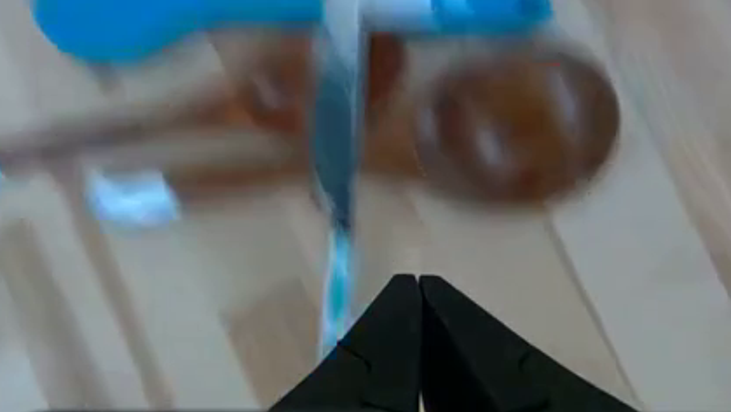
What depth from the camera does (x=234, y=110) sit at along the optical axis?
8.78 inches

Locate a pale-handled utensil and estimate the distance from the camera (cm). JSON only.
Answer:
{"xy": [339, 95], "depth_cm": 20.5}

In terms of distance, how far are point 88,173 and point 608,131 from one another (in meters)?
0.205

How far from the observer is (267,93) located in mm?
214

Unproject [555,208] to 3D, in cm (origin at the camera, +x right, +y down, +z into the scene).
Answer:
(7.0, 0.1, 20.7)

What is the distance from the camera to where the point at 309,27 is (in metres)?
0.213

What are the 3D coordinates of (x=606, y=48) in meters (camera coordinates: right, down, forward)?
(0.087, -0.057, 0.204)

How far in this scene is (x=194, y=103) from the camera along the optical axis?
9.03 inches

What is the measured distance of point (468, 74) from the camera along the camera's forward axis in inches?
7.87

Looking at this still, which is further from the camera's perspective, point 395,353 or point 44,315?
point 44,315

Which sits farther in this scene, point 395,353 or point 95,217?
point 95,217

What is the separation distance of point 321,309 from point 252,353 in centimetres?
3.5

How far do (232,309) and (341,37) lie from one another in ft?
0.376

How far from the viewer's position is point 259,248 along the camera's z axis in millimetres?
226

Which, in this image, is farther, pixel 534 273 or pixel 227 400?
pixel 227 400

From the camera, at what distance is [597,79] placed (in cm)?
18.9

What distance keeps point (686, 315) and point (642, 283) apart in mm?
19

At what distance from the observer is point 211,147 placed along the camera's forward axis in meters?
0.229
